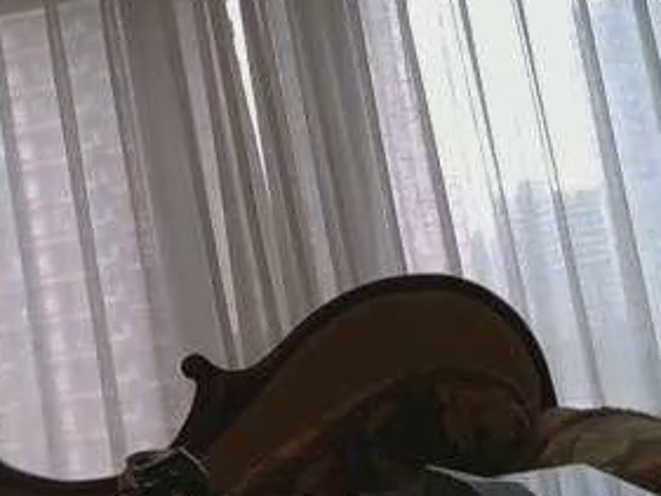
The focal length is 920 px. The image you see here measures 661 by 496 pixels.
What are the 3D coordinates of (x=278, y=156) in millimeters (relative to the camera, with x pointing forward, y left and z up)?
(2841, 166, 280)

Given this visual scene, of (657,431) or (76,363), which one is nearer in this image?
(657,431)

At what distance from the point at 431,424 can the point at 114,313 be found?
1200 millimetres

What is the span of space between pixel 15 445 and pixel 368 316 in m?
1.22

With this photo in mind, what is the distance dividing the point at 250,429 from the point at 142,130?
110.8 centimetres

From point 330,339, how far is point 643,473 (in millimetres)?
904

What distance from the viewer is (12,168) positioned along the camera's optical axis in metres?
2.76

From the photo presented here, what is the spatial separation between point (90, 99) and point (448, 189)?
3.698ft

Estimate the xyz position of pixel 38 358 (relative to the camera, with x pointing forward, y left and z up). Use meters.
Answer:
(2.711, 0.891, -0.339)

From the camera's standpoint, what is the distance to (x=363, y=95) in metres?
2.90

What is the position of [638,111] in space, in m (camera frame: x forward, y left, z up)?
(2.929, -0.889, 0.401)

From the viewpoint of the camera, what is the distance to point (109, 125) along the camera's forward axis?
280.2 cm

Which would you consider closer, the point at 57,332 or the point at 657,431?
the point at 657,431

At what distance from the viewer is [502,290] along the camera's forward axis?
284.7cm

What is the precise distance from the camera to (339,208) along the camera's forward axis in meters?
2.85

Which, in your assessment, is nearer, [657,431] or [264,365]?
[657,431]

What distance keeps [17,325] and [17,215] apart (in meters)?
0.34

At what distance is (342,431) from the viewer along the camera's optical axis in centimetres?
194.0

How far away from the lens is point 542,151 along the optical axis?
2.91m

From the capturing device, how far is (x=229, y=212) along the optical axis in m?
2.81

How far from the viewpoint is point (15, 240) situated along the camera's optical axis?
8.992 ft
